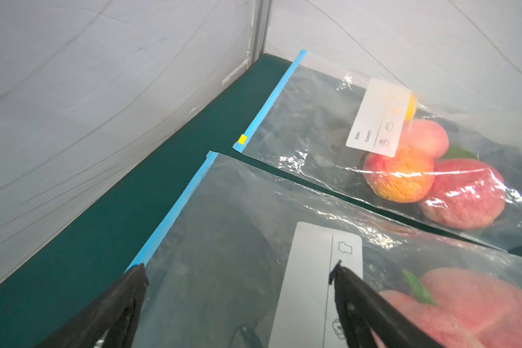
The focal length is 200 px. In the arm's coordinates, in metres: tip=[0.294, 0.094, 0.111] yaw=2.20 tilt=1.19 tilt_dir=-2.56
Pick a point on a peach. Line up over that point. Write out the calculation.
Peach: at (399, 178)
Going straight down, the gripper lands at: (230, 309)
Offset right in the image ≈ 0.182 m
Offset up in the image ≈ 0.109 m
Image right, in the arm's axes = (cos(yaw), sin(yaw)) = (cos(2.20), sin(2.20)) = (-0.589, 0.808)
Image up, in the arm's axes = (-sin(yaw), cos(yaw)) = (-0.808, -0.589)
Move = offset right × image right + offset up × image up = 0.182 × (-0.589, 0.808) + 0.109 × (-0.808, -0.589) = (-0.195, 0.083) m
New position = tip + move = (0.294, 0.094) + (-0.195, 0.083) = (0.099, 0.177) m
Distance to move = √((-0.195)² + 0.083²) = 0.212 m
Already lined up (within 0.02 m)? 0.212 ≥ 0.02, so no
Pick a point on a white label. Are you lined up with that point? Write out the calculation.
White label: at (374, 135)
Going straight down, the gripper lands at: (230, 309)
Offset right in the image ≈ 0.168 m
Offset up in the image ≈ 0.158 m
Image right, in the arm's axes = (cos(yaw), sin(yaw)) = (cos(2.20), sin(2.20)) = (-0.589, 0.808)
Image up, in the arm's axes = (-sin(yaw), cos(yaw)) = (-0.808, -0.589)
Move = offset right × image right + offset up × image up = 0.168 × (-0.589, 0.808) + 0.158 × (-0.808, -0.589) = (-0.227, 0.043) m
New position = tip + move = (0.294, 0.094) + (-0.227, 0.043) = (0.067, 0.137) m
Distance to move = √((-0.227)² + 0.043²) = 0.231 m
Lined up (within 0.02 m)? 0.231 ≥ 0.02, so no
